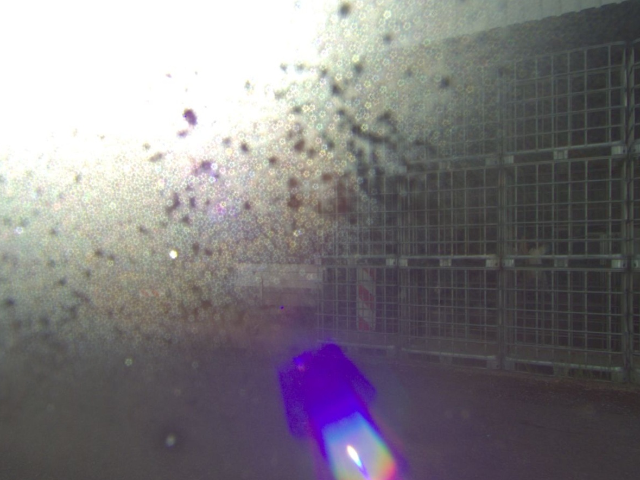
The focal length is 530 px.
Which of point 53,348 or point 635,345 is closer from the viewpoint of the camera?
point 635,345

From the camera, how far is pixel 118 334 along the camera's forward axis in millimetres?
8788

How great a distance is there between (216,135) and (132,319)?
7577mm

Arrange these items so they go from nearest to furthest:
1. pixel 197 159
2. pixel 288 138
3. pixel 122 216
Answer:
1. pixel 122 216
2. pixel 288 138
3. pixel 197 159

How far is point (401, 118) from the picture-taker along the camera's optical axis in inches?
281

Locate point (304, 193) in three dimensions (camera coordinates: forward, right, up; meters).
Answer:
(23.76, -0.76, 1.98)

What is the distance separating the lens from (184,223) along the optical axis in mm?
13993

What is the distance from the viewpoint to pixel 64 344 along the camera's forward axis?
7963mm

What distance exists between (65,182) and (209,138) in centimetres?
1133

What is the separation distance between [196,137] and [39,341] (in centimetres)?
979

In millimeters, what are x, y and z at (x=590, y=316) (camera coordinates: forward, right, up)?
(7199, 3351, -931)

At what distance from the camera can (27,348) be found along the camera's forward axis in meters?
7.58

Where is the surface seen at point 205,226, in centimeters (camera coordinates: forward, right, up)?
(1500, -330, 39)

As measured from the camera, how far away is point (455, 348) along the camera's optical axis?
23.7ft

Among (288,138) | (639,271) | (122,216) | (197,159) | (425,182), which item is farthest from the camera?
(197,159)

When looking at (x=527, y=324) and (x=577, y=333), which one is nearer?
(x=577, y=333)

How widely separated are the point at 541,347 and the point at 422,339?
58.8 inches

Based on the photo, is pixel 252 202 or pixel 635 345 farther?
pixel 252 202

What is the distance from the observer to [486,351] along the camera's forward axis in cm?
709

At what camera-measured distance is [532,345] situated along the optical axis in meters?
7.53

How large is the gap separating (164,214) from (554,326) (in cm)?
928

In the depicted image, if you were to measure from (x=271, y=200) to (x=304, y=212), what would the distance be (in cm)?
178

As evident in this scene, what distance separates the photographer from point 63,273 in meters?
11.9
